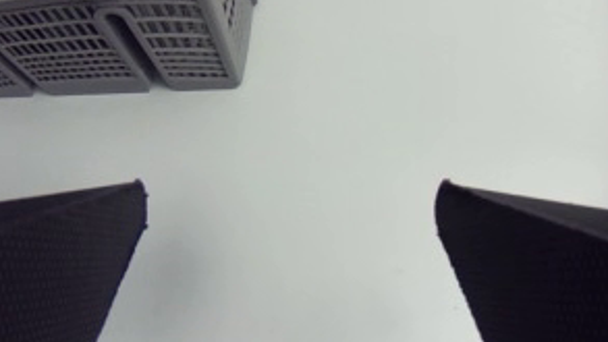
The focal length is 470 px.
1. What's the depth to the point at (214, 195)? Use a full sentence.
The depth at the point at (214, 195) is 11.1 in.
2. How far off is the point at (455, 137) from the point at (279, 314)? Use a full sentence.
The point at (279, 314) and the point at (455, 137) sit about 5.9 in from each other.
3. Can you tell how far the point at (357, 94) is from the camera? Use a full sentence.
The photo places the point at (357, 94) at a depth of 11.6 in.
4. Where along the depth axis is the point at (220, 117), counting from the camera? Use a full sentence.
The photo places the point at (220, 117) at a depth of 11.7 in.
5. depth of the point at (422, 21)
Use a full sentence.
By my estimate, the point at (422, 21) is 12.1 in from the camera.
